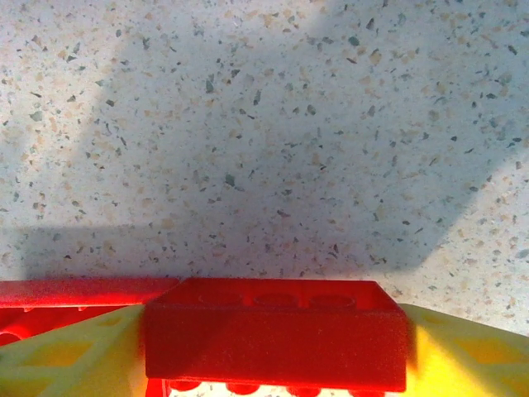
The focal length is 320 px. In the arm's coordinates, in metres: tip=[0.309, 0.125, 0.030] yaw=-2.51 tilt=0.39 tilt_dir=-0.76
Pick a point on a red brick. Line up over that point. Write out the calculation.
Red brick: pixel (277, 332)
Spot straight below the gripper: (270, 322)
Gap right in the image ≈ 0.003 m
Gap up in the image ≈ 0.005 m, after correcting for the viewing angle (in raw pixels, the point is below the landing spot)
Image right, in the arm's axes = (cos(yaw), sin(yaw)) = (cos(-2.51), sin(-2.51)) = (-0.807, -0.590)
Image up, in the arm's axes = (-sin(yaw), cos(yaw)) = (0.590, -0.807)
Move = gap right × image right + gap up × image up = 0.003 × (-0.807, -0.590) + 0.005 × (0.590, -0.807) = (0.001, -0.006) m
New position = tip + move = (0.309, 0.125) + (0.001, -0.006) = (0.310, 0.119) m
Distance to move = √(0.001² + (-0.006)²) = 0.006 m
Lined up before moving (within 0.02 m)? 0.006 < 0.02, so yes
